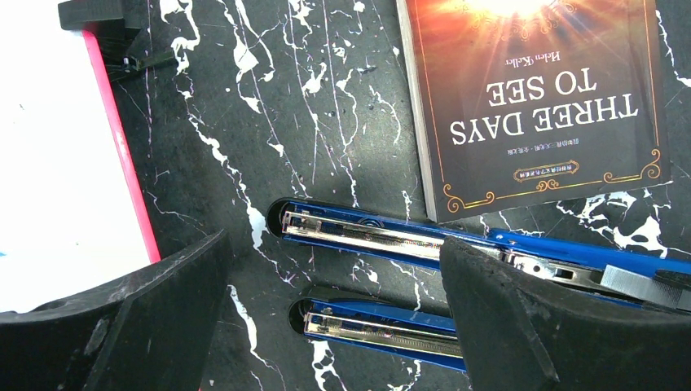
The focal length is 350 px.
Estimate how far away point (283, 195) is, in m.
0.23
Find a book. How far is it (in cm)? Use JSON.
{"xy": [536, 83], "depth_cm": 20.5}
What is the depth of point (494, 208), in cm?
21.0
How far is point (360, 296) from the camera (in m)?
0.23
